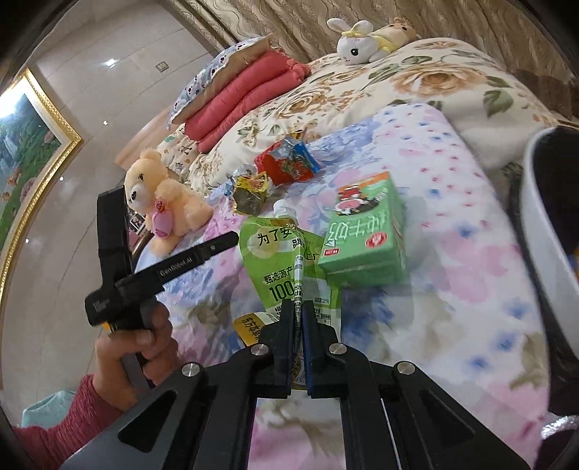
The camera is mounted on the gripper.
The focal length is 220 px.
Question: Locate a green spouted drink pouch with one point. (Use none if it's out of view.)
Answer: x=279, y=260

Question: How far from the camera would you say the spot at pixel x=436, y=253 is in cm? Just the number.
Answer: 13.0

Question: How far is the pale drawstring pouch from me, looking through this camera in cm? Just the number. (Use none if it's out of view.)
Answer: none

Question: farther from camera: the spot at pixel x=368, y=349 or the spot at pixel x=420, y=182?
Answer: spot at pixel x=420, y=182

